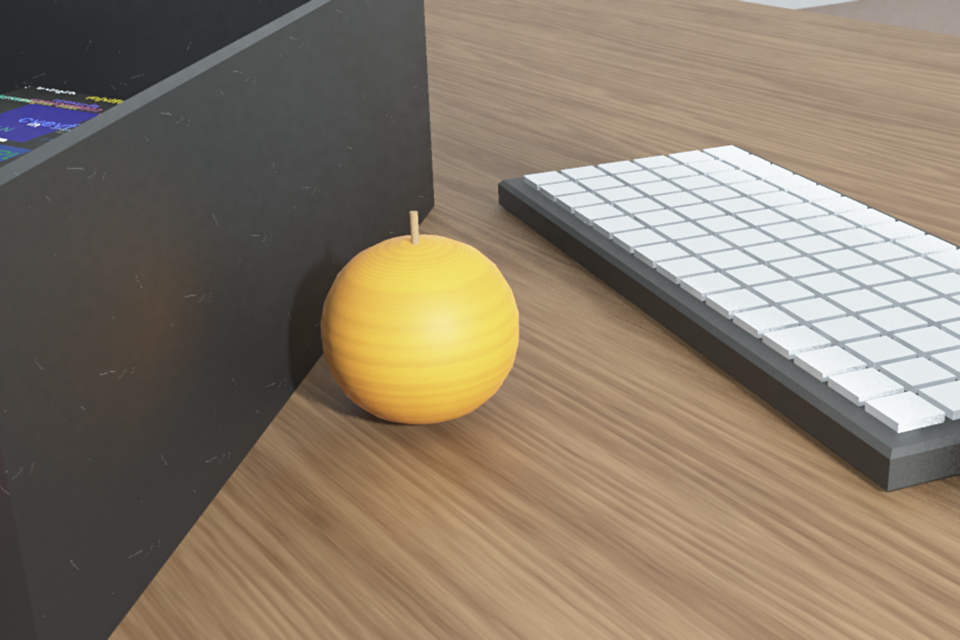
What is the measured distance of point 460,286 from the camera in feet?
1.344

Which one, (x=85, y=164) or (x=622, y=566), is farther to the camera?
(x=622, y=566)

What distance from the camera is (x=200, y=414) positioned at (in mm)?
385

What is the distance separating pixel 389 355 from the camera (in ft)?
1.328

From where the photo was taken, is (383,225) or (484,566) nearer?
(484,566)

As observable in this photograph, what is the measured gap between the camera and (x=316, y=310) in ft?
1.584

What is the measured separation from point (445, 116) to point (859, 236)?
1.111 feet

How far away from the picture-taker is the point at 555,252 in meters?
0.584

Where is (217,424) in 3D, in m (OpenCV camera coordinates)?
(-0.077, 0.031, 0.398)

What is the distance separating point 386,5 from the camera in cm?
55.5

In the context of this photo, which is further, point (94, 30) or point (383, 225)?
point (94, 30)

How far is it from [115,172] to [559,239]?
0.921ft

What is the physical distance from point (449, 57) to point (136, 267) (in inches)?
26.16

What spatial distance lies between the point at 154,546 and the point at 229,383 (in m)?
0.063

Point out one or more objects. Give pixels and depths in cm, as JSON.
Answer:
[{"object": "keyboard", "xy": [779, 293], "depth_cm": 48.5}]

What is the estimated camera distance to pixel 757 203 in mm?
588

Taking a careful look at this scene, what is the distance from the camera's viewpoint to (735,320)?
1.535ft

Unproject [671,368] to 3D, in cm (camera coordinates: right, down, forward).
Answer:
(6.6, 1.7, 46.9)
